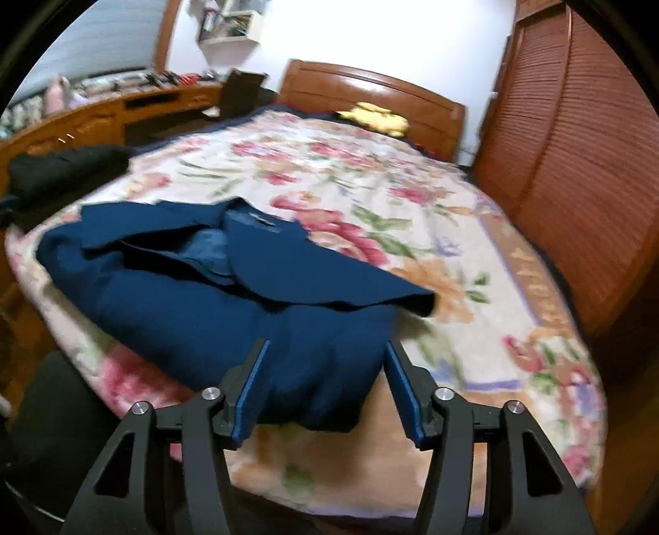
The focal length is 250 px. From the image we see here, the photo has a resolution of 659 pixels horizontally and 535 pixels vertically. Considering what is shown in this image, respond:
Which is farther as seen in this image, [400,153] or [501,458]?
[400,153]

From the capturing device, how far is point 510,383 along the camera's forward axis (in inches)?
11.51

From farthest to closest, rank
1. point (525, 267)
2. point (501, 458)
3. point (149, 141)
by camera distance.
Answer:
point (149, 141) → point (525, 267) → point (501, 458)

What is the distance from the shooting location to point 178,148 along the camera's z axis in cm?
75.7

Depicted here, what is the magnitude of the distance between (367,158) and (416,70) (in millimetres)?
1179

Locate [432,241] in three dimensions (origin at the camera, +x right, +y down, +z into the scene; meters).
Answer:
(0.247, -0.102, 0.577)

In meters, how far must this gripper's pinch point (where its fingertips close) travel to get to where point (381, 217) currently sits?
0.545

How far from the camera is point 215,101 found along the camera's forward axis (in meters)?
1.516

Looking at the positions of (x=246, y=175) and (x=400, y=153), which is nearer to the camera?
(x=246, y=175)

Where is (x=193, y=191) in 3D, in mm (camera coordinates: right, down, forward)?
(-319, -222, 540)

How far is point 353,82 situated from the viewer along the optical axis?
58.85 inches

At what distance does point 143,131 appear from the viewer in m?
1.073

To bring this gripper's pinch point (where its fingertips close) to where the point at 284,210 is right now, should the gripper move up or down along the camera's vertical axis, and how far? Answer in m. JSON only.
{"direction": "up", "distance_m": 0.201}

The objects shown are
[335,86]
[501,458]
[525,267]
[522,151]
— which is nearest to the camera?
[501,458]

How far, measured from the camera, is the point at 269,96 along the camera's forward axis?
1.582 meters

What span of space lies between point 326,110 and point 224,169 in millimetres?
1368

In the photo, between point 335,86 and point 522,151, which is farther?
point 335,86

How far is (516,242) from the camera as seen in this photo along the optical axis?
0.629 m

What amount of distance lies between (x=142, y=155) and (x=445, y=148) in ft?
6.200

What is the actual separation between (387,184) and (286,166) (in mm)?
334

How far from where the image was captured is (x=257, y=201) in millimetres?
560

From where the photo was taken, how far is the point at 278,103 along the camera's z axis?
154.8cm

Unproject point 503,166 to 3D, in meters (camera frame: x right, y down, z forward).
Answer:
(0.922, -0.620, 1.040)

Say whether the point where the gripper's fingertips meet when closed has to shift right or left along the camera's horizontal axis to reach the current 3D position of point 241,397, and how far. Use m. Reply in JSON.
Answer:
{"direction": "left", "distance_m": 0.029}

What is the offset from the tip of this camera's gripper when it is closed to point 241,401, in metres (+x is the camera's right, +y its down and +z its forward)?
(-0.029, 0.001, -0.054)

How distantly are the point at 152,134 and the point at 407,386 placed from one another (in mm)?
1842

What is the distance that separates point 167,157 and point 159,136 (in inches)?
31.60
